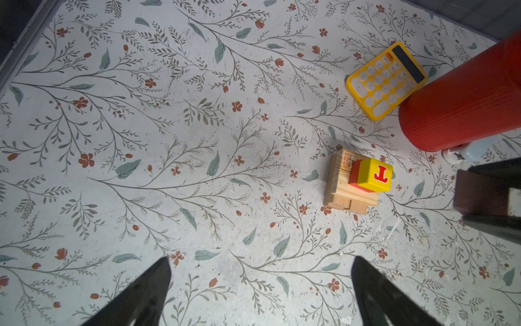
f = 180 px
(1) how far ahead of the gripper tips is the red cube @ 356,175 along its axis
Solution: approx. 5.4 in
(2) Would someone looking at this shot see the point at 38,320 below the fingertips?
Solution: yes
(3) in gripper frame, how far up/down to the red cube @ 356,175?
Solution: 1.1 in down
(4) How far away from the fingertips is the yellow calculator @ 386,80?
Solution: approx. 14.3 in
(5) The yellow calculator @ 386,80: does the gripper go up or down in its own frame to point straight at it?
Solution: up
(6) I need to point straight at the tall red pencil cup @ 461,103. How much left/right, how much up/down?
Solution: 10.4 in right, then 1.8 in up
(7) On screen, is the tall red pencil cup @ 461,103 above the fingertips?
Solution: yes
